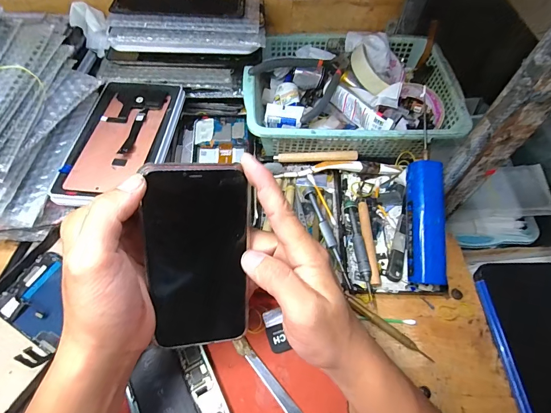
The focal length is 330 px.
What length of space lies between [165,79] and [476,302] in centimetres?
45.2

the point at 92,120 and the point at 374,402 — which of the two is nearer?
the point at 374,402

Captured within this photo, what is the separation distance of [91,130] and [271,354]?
1.035ft

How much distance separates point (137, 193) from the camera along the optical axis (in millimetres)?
205

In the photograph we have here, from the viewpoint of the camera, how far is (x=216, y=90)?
44.6 centimetres

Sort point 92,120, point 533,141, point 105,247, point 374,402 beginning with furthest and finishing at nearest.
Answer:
point 533,141, point 92,120, point 374,402, point 105,247

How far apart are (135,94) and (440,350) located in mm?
448

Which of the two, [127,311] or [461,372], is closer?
[127,311]

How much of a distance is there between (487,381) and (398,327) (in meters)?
0.089

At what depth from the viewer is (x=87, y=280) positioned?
0.601 ft

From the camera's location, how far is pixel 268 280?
0.721ft

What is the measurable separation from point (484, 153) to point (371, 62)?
0.219 metres

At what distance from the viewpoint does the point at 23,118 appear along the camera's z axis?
312 millimetres

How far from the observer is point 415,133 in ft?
1.236

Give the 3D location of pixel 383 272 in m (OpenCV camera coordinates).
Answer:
(0.120, 0.073, 0.362)

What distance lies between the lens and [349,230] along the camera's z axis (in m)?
0.384

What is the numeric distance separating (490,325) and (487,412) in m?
0.080

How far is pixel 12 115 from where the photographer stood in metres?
0.301

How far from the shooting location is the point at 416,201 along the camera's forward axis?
0.351m

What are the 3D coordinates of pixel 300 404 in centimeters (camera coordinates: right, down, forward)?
(2.2, 17.9, 29.6)

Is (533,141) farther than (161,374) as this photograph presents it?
Yes

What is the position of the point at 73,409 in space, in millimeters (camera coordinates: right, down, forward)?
(-123, 123, 199)

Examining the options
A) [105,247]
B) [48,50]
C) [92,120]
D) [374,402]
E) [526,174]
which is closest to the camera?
[105,247]
